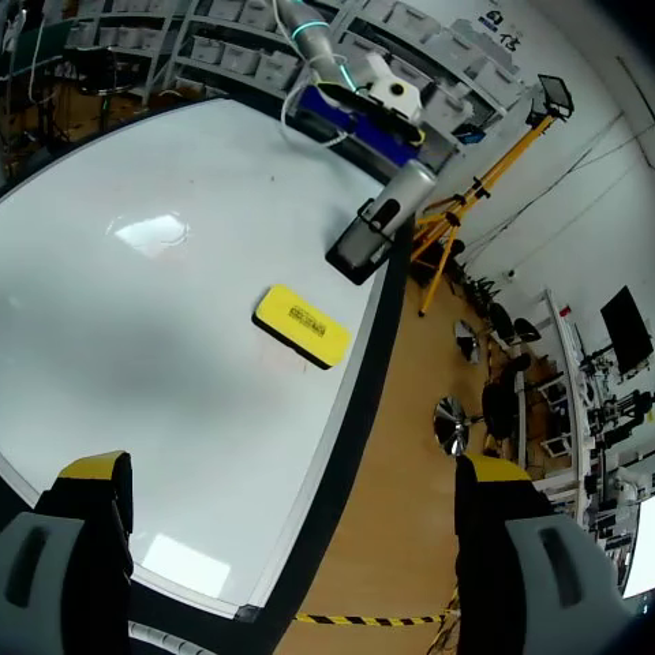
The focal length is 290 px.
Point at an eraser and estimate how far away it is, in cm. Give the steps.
Pixel: (303, 326)
Opposite edges: (260, 298), (344, 357)
Apparent span = √((344 - 260)² + (357 - 298)²) = 103 px
Real span ≈ 11.5 cm
Distance from the camera = focal length · real span / apparent span = 290 · 11.5 / 103 = 32.4 cm
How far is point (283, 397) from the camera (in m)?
0.296
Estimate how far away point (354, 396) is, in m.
0.336
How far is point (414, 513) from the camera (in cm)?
113.3
